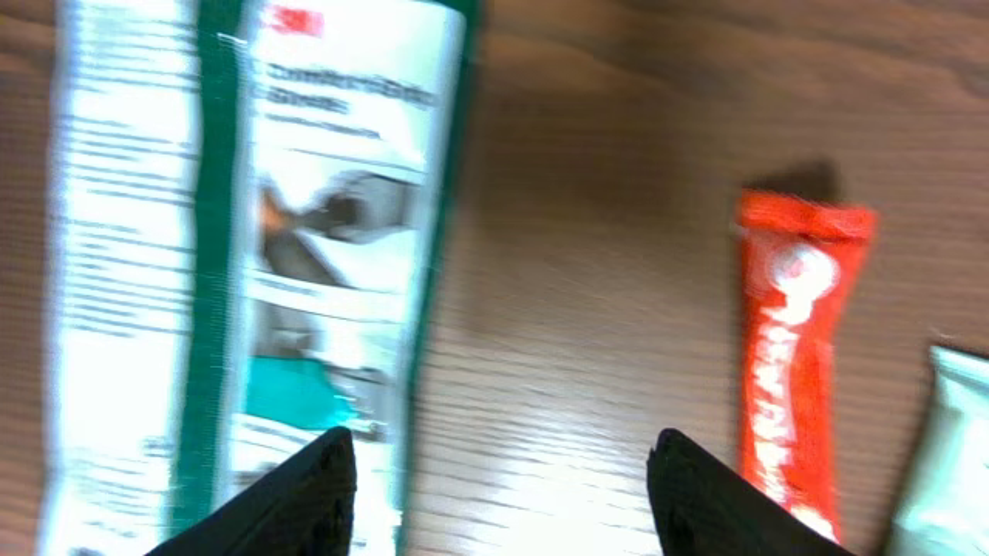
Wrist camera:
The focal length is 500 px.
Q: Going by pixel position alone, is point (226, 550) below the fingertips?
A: Yes.
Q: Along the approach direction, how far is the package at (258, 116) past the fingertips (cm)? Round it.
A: Looks like 10 cm.
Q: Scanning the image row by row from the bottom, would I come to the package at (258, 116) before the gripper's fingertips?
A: No.
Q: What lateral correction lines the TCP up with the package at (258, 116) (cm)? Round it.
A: I'd say 8 cm left.
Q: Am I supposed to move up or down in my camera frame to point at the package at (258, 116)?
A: Go up.
